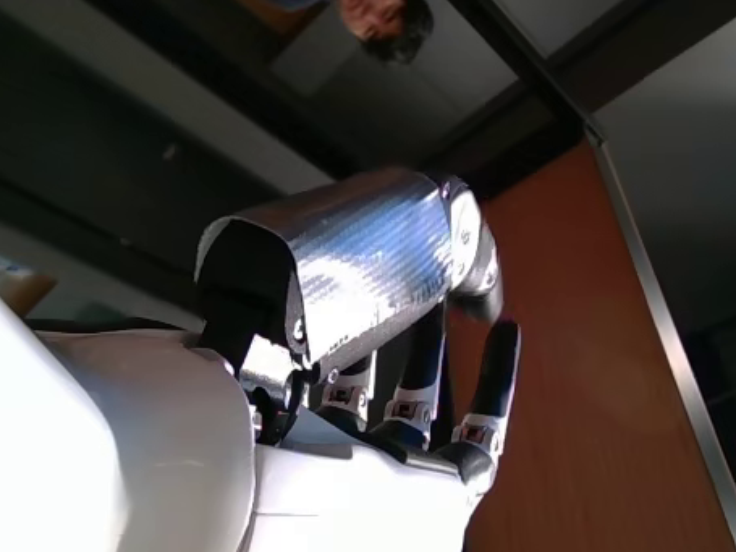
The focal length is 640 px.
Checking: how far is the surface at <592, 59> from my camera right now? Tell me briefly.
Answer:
2.31 meters from the camera.
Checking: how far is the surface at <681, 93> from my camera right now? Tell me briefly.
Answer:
2.10 meters from the camera.
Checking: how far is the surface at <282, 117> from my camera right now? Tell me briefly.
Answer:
0.83 meters from the camera.
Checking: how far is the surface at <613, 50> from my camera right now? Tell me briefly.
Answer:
2.25 meters from the camera.
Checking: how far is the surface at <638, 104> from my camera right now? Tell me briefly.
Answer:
2.14 meters from the camera.
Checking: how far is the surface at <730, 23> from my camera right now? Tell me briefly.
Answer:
1.91 meters from the camera.
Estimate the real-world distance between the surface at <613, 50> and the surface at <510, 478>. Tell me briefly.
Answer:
Approximately 2.05 meters.
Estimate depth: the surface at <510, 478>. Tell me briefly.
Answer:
Approximately 0.63 meters.
